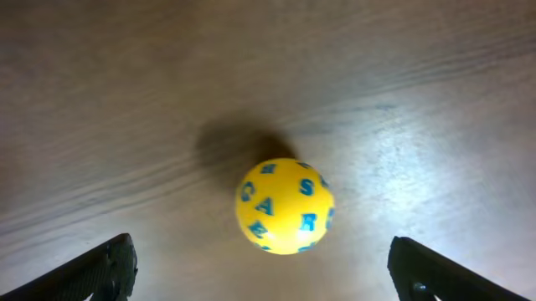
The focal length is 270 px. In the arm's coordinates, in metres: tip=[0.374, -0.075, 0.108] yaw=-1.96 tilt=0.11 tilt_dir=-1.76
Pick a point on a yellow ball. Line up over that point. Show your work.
Yellow ball: at (286, 207)
Going straight down, the gripper lands at: (250, 134)
Error right in the picture ≈ 0.017 m
Error up in the picture ≈ -0.024 m
Picture right, in the arm's axes = (cos(yaw), sin(yaw)) = (cos(-1.96), sin(-1.96)) = (-0.379, -0.925)
Picture up, in the arm's axes = (-sin(yaw), cos(yaw)) = (0.925, -0.379)
Move = error right * picture right + error up * picture up = 0.017 * (-0.379, -0.925) + (-0.024) * (0.925, -0.379) = (-0.029, -0.007) m
Target = tip + move = (0.374, -0.075) + (-0.029, -0.007) = (0.345, -0.082) m
Distance to move = sqrt((-0.029)^2 + (-0.007)^2) = 0.030 m
Already lined up (within 0.02 m)? 0.030 >= 0.02, so no
